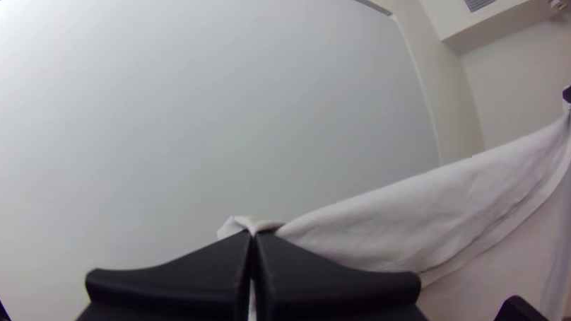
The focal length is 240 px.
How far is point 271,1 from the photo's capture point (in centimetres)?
55.0

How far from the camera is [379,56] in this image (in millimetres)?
735

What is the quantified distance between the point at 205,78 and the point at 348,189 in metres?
0.403

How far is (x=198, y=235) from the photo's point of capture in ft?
1.279

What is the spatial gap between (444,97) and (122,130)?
1.263 m

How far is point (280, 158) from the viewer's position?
49.2 cm

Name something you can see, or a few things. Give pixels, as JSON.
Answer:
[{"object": "shirt", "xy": [382, 231]}]

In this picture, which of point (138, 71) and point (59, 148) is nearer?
point (59, 148)

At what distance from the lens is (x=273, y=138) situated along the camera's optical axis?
49.0 centimetres

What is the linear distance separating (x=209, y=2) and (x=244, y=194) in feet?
1.469

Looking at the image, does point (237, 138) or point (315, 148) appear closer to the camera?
point (237, 138)

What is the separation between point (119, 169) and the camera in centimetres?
34.0

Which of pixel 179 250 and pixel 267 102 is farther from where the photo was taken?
pixel 267 102

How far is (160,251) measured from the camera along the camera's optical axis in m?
0.352

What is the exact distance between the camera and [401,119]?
2.398ft

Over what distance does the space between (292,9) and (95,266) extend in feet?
2.448

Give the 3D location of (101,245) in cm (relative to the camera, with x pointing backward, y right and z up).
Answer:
(-30.2, -30.2, -14.1)

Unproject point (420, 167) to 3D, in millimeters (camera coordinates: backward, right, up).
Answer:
(-757, 474, -18)
